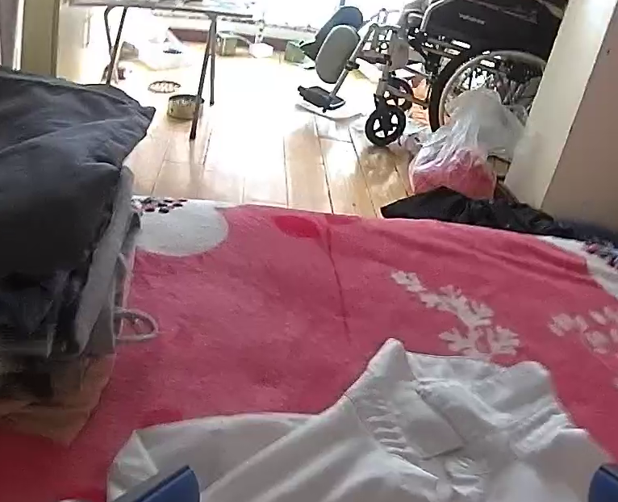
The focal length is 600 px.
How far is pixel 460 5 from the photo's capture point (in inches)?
73.85

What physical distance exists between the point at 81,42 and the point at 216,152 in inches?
24.86

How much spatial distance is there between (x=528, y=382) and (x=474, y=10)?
1.722 meters

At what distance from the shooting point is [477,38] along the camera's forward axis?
1940mm

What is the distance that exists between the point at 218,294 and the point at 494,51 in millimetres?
1718

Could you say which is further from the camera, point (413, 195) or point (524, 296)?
point (413, 195)

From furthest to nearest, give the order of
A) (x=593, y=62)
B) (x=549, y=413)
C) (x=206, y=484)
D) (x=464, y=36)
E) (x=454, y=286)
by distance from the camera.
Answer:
(x=464, y=36) > (x=593, y=62) > (x=454, y=286) > (x=549, y=413) > (x=206, y=484)

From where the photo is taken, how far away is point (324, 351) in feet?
1.594

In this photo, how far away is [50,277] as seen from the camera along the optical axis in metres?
0.309

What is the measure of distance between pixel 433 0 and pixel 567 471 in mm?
1870

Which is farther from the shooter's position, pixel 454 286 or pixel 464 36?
pixel 464 36

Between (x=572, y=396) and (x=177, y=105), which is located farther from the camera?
(x=177, y=105)

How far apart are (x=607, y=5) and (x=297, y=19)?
1920mm

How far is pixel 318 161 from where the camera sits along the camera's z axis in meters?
2.095

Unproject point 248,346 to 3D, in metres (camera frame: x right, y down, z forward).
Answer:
(-0.049, 0.075, 0.476)

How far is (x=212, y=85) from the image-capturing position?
2.265 m

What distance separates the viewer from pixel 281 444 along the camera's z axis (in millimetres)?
382

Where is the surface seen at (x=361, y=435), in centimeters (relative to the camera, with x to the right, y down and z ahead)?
(3.5, 12.6, 39.8)

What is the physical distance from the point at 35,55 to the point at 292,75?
4.627 ft

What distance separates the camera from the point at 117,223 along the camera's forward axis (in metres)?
0.459

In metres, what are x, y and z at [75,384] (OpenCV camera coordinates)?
(-0.151, 0.080, 0.357)

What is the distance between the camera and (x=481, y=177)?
1815mm

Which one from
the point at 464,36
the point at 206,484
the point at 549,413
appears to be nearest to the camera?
the point at 206,484
